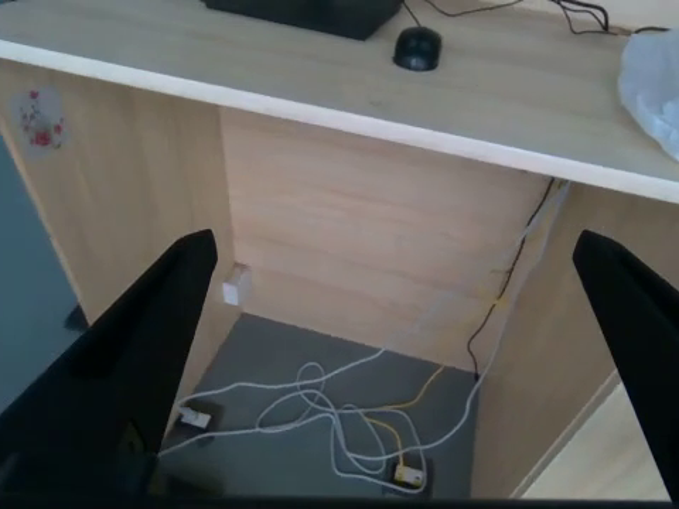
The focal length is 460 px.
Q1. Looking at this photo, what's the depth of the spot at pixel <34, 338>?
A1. 119.5 cm

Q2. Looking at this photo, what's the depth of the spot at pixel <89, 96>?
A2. 61.4 cm

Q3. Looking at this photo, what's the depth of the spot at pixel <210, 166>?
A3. 92.7 cm

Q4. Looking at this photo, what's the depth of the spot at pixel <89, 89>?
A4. 61.1 cm

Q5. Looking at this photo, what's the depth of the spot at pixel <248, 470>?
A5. 101.5 cm

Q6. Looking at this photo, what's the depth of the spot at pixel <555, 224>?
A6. 87.1 cm

